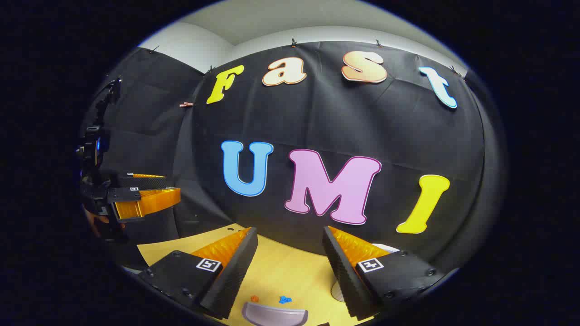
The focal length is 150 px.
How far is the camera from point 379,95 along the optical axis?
406 mm

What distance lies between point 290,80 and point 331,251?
72.8 centimetres

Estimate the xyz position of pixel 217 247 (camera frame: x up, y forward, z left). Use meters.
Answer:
(-0.077, 0.092, 0.061)

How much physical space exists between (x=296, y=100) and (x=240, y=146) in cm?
37.8

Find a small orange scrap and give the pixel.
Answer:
[254,299]

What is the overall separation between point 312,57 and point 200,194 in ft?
3.82

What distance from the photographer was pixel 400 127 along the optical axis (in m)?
0.39

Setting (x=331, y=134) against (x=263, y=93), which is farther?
(x=263, y=93)

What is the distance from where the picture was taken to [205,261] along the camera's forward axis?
6.2cm

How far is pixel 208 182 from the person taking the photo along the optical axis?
2.843 ft

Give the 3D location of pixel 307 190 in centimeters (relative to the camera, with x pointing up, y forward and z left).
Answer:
(-11.1, 58.5, -7.0)

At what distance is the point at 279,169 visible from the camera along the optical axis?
0.63 m

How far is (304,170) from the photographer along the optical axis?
0.58 m

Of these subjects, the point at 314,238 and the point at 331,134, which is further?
the point at 314,238

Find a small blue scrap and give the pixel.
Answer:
(285,299)

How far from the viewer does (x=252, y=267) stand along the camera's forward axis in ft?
1.55

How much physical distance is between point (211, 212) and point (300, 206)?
26.43 inches

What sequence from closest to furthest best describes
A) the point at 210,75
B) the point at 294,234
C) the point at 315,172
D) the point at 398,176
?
the point at 398,176 → the point at 315,172 → the point at 294,234 → the point at 210,75

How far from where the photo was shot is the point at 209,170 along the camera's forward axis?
848mm
